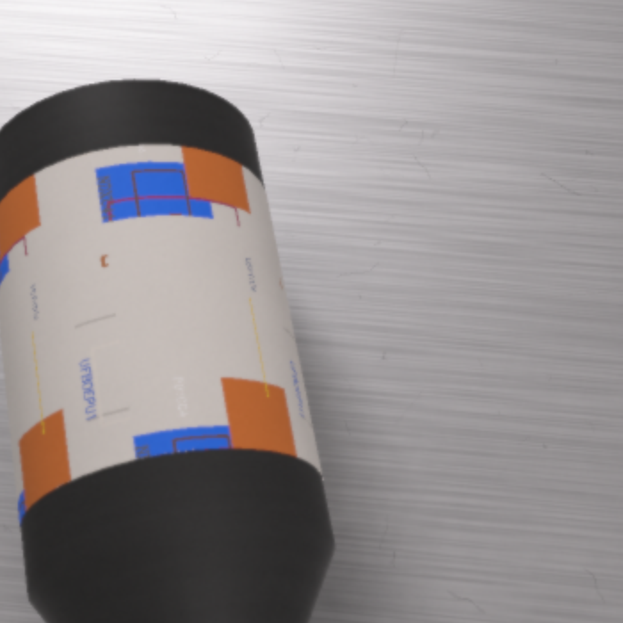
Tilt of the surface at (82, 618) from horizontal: 53 deg
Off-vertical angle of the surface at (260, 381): 43 deg
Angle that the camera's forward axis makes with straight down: 26 deg
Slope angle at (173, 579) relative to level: 30 deg
